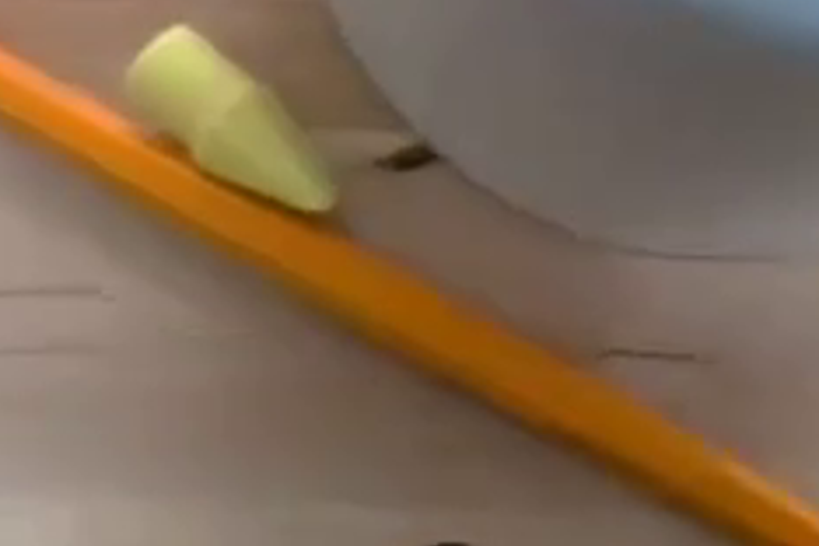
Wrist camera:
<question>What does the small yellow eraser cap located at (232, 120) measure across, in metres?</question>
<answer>About 0.011 metres, judging by the image.</answer>
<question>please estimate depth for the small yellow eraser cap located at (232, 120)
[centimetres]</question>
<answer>Its depth is about 12.4 centimetres.</answer>
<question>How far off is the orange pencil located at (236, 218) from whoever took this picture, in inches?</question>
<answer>4.9 inches, roughly.</answer>
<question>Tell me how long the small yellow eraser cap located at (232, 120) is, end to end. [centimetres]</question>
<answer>around 2.7 centimetres</answer>
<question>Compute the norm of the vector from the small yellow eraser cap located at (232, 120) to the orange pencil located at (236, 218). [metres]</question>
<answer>Roughly 0.011 metres.</answer>
